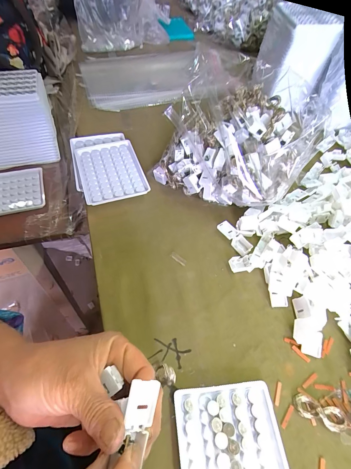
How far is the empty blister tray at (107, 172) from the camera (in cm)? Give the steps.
Edge pixels: (80, 182), (142, 169)
True size ≈ 10.1 cm
Size in pixels = √((142 − 80)² + (182 − 169)²) = 63 px
Focal length ≈ 260 px
Depth = focal length × true size ÷ size in pixels = 260 × 10.1 ÷ 63 = 41.7 cm
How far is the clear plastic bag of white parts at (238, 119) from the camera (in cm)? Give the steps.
Edge pixels: (269, 66), (202, 199)
True size ≈ 22.1 cm
Size in pixels = √((269 − 202)² + (199 − 66)²) = 149 px
Depth = focal length × true size ÷ size in pixels = 260 × 22.1 ÷ 149 = 38.6 cm
